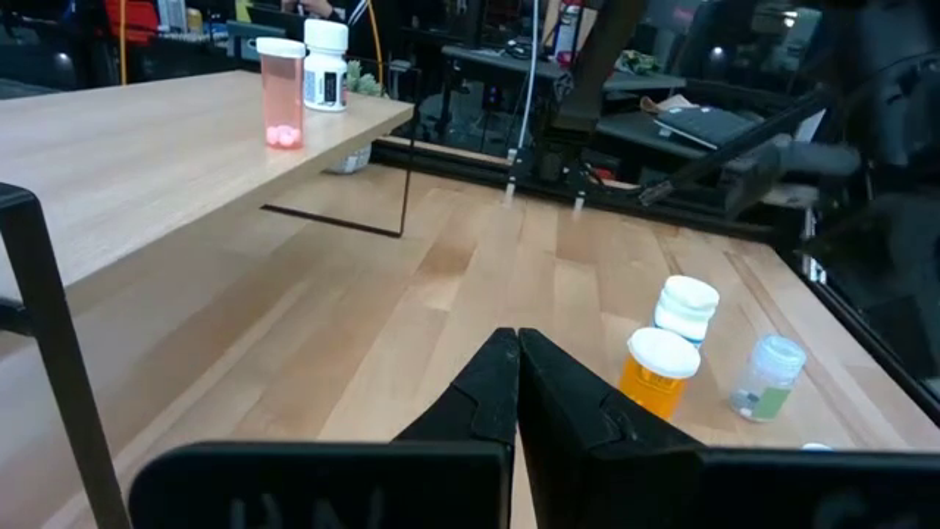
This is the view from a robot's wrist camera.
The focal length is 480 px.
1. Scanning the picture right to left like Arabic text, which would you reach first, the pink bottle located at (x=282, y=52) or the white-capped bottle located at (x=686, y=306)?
The white-capped bottle
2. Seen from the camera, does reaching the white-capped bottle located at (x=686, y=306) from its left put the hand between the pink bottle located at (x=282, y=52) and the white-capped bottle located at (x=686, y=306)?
Yes
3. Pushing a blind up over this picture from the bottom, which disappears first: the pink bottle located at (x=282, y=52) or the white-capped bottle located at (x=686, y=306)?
The white-capped bottle
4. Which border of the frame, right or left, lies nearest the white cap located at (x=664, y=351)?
Right
